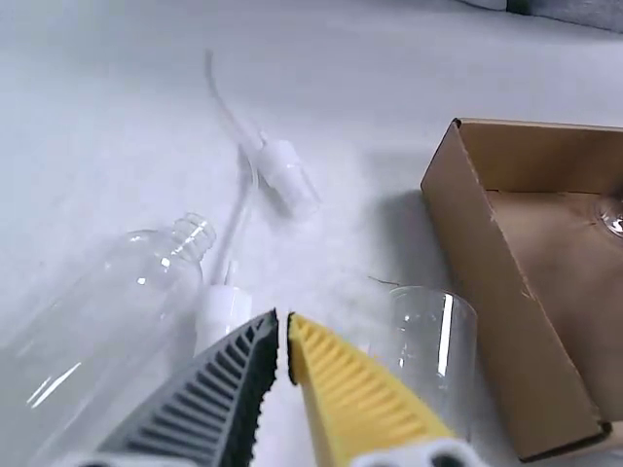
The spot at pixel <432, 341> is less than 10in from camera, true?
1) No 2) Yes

2

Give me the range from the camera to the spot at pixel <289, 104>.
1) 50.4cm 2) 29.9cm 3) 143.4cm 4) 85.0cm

2

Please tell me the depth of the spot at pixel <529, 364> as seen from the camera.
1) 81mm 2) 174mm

2

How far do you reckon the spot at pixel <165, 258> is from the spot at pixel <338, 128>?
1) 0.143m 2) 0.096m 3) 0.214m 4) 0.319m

1

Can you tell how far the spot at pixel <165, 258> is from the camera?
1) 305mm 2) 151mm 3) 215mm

3

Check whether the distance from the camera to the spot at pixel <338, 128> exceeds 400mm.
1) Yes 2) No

2

